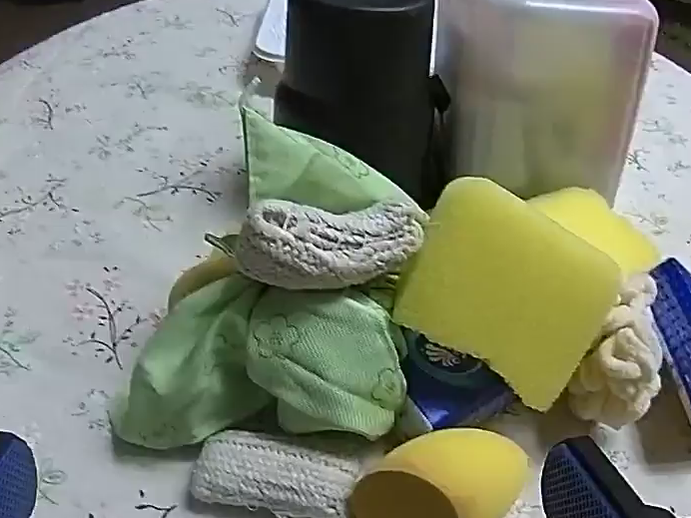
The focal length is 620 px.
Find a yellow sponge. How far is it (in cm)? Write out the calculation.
Pixel: (503, 287)
Edges: (465, 351), (549, 218)
Size in the image = √((549 − 465)² + (351 − 218)²) = 157 px
Actual size ≈ 4.8 cm
Distance = focal length × actual size ÷ size in the image = 620 × 4.8 ÷ 157 = 19.0 cm
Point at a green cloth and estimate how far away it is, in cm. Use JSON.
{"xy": [238, 345], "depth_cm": 19.1}
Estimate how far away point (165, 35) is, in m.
0.49
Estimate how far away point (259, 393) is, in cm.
20.5
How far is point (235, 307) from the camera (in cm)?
18.7
